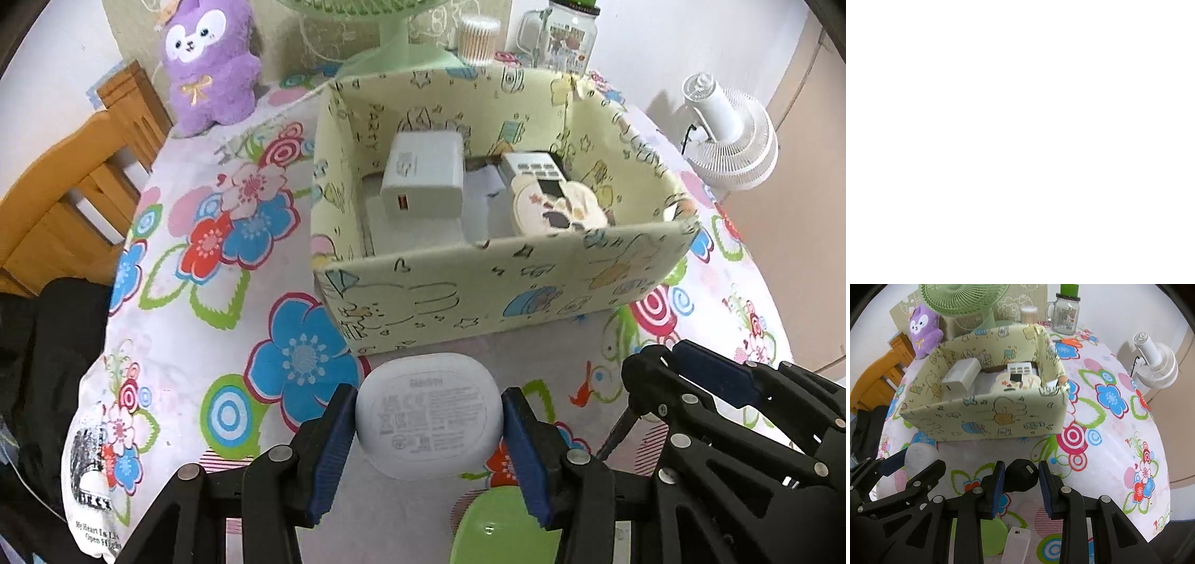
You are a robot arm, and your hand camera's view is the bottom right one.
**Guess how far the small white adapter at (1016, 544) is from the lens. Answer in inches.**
4.2 in

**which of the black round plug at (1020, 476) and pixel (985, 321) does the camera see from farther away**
pixel (985, 321)

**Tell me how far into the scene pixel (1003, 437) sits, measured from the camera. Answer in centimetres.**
18.0 cm

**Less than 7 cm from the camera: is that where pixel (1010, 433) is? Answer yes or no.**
no

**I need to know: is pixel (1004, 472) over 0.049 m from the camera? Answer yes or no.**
yes

